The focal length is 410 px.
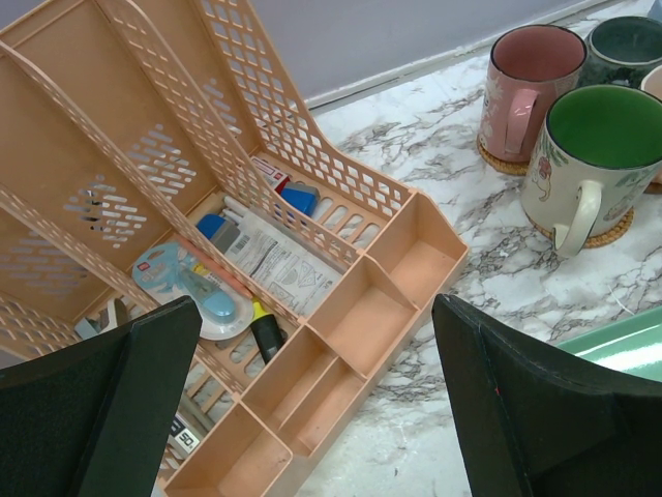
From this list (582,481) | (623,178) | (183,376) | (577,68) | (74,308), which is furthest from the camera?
(74,308)

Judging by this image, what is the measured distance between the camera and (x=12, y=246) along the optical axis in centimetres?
37.4

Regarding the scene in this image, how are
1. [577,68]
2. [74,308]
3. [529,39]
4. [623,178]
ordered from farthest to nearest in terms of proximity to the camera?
[74,308]
[529,39]
[577,68]
[623,178]

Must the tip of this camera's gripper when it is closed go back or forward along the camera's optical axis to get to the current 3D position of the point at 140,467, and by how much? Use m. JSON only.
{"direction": "back", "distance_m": 0.045}

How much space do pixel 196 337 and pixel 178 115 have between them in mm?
342

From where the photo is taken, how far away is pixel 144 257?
19.02 inches

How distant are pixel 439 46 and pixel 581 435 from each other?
648mm

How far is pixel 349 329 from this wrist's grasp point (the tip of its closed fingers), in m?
0.258

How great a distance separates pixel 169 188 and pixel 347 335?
0.273 m

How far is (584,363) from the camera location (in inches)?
3.31

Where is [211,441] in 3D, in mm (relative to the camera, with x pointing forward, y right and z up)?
(317, -97, -148)

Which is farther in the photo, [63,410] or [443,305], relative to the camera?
[443,305]

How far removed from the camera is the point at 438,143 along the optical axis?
1.710ft

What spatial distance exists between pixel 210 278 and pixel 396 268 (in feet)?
0.688

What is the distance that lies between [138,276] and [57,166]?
5.74 inches

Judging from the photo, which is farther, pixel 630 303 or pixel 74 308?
pixel 74 308

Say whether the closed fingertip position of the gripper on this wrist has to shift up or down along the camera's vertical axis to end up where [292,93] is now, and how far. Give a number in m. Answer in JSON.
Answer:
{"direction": "up", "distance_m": 0.175}

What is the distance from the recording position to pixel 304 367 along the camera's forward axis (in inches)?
14.95

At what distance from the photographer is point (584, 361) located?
0.085m

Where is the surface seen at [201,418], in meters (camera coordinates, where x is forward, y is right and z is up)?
(0.391, -0.130, -0.160)

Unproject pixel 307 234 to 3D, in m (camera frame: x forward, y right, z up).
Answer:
(0.432, -0.029, 0.021)

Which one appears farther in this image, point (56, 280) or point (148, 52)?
point (56, 280)

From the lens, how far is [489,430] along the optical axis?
0.324 feet

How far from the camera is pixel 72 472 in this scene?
0.254 feet

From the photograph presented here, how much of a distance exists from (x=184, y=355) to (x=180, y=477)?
22.9cm

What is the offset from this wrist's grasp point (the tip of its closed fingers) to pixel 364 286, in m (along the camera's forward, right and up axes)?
(0.251, 0.037, -0.013)

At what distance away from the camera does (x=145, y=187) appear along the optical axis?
380mm
